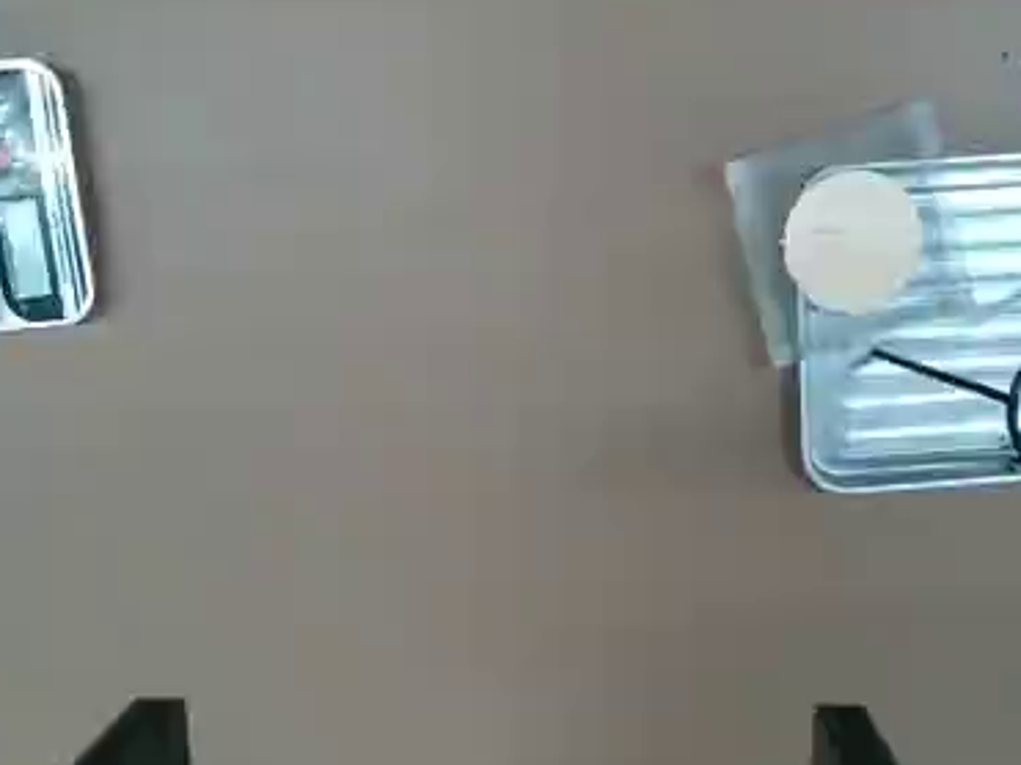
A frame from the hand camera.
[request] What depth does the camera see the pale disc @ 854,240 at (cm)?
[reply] 62.5 cm
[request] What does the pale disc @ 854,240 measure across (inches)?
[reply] 3.4 in
